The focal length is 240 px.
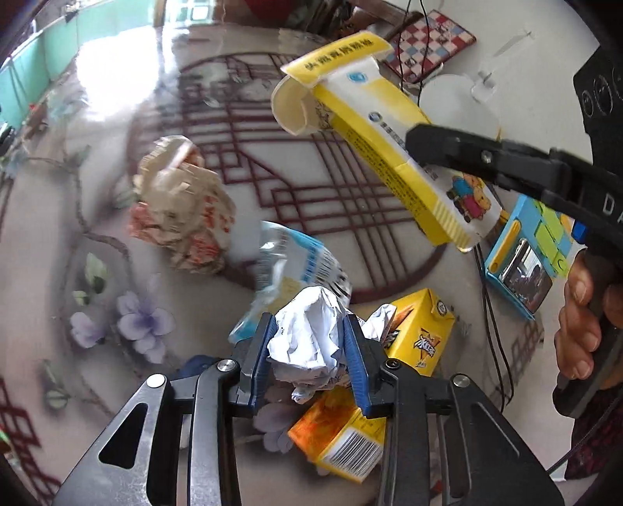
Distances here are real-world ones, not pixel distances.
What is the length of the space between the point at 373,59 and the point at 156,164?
145mm

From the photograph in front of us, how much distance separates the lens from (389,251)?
0.222 m

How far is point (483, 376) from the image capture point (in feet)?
0.712

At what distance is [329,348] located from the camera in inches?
3.93

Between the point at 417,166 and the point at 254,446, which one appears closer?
the point at 417,166

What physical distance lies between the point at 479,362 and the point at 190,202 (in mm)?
343

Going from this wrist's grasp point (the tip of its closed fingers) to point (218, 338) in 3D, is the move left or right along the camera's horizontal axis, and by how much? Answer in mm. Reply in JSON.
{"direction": "left", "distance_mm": 59}

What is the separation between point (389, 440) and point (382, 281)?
0.167 meters

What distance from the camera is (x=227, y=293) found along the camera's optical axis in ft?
0.521

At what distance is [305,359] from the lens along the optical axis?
0.092 meters

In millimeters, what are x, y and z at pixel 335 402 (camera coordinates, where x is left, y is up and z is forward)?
(-18, -89, 125)

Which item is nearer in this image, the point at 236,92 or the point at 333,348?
the point at 333,348

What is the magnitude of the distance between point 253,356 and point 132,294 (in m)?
0.115

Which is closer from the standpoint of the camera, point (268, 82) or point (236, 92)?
point (236, 92)

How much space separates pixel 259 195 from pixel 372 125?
0.119 meters

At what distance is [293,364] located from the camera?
90 millimetres

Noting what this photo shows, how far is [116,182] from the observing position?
15.2 cm

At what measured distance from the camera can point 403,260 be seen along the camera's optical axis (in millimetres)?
225

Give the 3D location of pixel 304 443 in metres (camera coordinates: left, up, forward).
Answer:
(0.002, -0.107, 0.106)

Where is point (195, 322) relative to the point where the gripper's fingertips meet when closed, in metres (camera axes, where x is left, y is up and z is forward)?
(0.075, -0.010, 0.014)

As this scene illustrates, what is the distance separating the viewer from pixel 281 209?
7.77 inches

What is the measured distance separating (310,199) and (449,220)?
13.8cm

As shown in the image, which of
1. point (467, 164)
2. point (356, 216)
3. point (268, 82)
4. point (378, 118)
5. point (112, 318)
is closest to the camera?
point (467, 164)

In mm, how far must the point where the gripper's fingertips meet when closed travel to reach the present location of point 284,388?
62

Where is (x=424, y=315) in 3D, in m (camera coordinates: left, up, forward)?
(-0.077, -0.039, 0.139)

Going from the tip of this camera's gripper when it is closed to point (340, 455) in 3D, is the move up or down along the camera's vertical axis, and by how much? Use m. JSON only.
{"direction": "down", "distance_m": 0.065}

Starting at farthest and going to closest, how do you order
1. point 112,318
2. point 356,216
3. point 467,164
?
point 356,216, point 112,318, point 467,164
